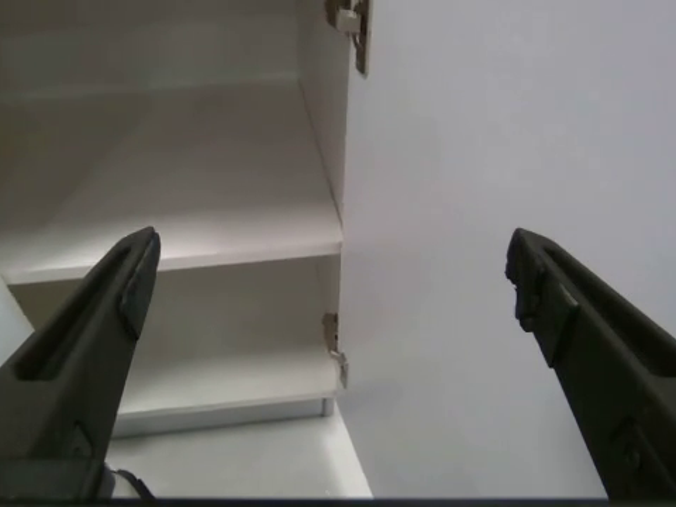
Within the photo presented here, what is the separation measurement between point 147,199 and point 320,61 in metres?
0.274

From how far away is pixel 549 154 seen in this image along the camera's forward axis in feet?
0.620

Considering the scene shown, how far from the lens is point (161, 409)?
0.656 m

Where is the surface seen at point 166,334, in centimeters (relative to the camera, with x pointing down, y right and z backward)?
(13.5, -28.5, -73.7)

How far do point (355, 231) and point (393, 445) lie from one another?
21.5cm

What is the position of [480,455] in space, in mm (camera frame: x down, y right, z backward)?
(126, 88, -291)

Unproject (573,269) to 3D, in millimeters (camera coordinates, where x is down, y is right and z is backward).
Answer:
(4, 52, -105)

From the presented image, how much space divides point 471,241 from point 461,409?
118mm

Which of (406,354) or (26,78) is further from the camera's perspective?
(26,78)

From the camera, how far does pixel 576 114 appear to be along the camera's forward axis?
17.3 centimetres

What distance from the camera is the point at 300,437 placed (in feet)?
2.468

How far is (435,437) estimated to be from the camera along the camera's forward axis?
0.352 metres

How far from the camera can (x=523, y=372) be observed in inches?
9.11

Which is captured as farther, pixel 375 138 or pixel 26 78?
pixel 26 78

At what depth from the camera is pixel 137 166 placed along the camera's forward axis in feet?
2.031

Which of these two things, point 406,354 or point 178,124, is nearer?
point 406,354

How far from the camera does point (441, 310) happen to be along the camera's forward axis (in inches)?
12.05

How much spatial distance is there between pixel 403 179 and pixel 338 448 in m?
0.559

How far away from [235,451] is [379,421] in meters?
0.350

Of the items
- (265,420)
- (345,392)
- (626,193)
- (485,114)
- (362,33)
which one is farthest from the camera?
(265,420)

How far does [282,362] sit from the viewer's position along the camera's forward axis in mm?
715

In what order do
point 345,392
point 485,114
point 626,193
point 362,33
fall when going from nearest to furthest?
point 626,193 < point 485,114 < point 362,33 < point 345,392

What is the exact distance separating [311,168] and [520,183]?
17.24 inches
